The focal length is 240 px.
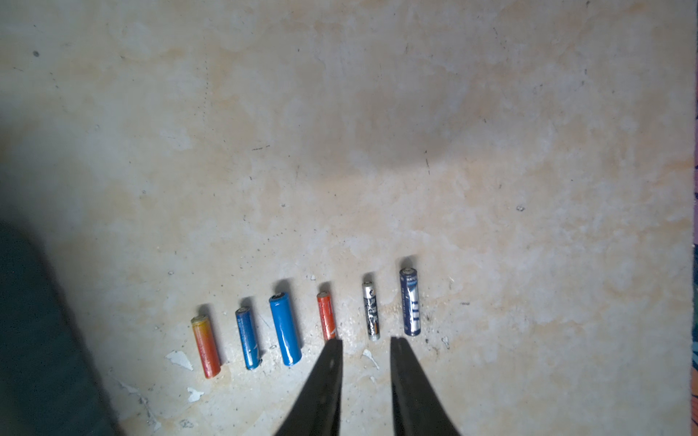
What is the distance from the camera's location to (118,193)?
0.169 metres

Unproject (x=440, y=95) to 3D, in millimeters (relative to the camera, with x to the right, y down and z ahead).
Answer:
(65, -84, 187)

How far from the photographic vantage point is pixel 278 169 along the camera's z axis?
0.179 metres

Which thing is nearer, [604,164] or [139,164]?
[139,164]

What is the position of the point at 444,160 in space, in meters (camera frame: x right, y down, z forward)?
(0.069, -0.039, 0.192)

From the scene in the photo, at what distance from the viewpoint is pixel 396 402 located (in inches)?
3.34

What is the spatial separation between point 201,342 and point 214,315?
0.018 metres

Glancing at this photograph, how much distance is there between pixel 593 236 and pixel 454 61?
18.4 cm

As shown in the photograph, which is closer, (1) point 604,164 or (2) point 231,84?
(2) point 231,84

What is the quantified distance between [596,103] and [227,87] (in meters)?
0.289

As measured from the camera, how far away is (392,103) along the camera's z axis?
0.183 meters

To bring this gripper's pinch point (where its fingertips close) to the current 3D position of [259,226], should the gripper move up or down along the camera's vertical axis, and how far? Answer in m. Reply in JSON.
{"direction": "up", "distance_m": 0.042}

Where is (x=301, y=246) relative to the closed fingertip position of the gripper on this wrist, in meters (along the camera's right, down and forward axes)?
(-0.042, -0.028, 0.091)

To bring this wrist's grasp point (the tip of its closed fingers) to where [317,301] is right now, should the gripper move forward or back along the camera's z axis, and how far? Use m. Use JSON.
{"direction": "forward", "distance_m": 0.089}

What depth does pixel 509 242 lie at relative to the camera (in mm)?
205

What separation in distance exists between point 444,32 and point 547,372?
28.5 centimetres

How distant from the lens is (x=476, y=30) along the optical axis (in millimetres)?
185

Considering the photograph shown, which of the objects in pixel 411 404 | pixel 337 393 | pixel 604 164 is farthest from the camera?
pixel 604 164

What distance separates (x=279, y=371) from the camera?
0.194m

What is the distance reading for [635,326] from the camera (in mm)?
226

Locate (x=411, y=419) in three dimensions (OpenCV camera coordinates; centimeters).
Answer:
(1.4, 4.6, 5.9)

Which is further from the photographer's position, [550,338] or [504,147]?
[550,338]

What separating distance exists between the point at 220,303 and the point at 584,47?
1.120 ft

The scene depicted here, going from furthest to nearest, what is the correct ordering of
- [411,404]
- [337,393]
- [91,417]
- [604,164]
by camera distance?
1. [604,164]
2. [91,417]
3. [337,393]
4. [411,404]

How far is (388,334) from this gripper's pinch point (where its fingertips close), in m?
0.117

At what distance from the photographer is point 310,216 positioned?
0.185 meters

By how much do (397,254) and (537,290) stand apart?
128 millimetres
